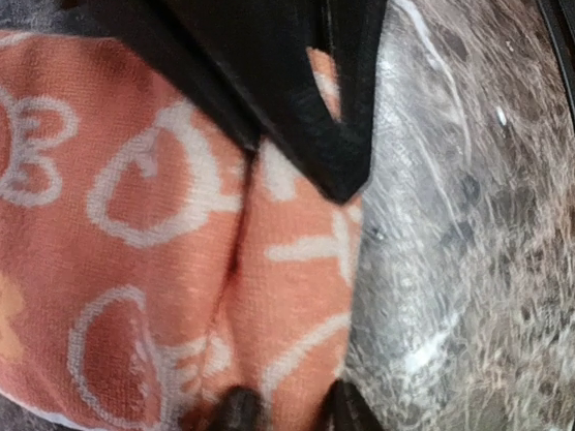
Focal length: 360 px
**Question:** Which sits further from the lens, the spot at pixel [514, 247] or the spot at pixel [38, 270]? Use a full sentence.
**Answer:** Measured from the camera, the farther of the spot at pixel [38, 270] and the spot at pixel [514, 247] is the spot at pixel [514, 247].

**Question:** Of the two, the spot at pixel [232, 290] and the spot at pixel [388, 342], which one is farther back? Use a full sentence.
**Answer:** From the camera's viewpoint, the farther of the spot at pixel [232, 290] and the spot at pixel [388, 342] is the spot at pixel [388, 342].

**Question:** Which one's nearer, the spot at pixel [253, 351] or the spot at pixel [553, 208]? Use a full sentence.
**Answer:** Depth-wise, of the spot at pixel [253, 351] and the spot at pixel [553, 208], the nearer is the spot at pixel [253, 351].

